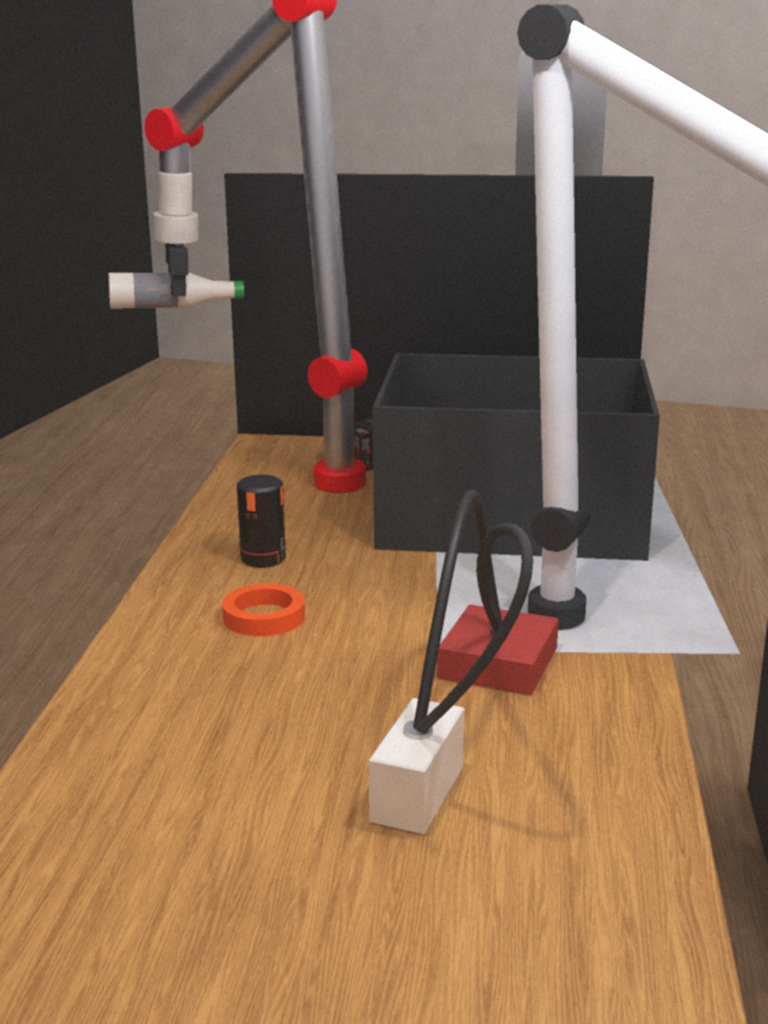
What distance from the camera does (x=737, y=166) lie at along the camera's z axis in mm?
1336

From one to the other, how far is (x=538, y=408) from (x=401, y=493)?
35.4cm

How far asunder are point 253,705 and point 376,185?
3.638 ft

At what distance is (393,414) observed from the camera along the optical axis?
1.776 m

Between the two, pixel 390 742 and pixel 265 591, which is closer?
pixel 390 742

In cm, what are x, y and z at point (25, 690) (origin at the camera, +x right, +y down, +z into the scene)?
(-83.7, 41.7, 292.7)

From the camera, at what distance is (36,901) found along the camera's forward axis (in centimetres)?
113.1

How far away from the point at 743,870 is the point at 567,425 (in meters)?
1.170

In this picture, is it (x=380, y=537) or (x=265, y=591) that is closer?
(x=265, y=591)

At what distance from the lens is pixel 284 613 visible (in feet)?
5.289

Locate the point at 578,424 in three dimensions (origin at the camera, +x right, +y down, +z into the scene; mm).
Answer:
(272, -122, 1749)

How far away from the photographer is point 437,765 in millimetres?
1228

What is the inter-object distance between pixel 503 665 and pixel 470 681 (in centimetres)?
29.5

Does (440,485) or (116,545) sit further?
(116,545)

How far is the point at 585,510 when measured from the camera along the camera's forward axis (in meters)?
1.596

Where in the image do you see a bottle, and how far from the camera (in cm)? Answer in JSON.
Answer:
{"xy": [160, 290], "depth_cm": 216.0}

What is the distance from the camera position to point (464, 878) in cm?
115.7

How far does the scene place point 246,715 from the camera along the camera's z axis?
1426 millimetres
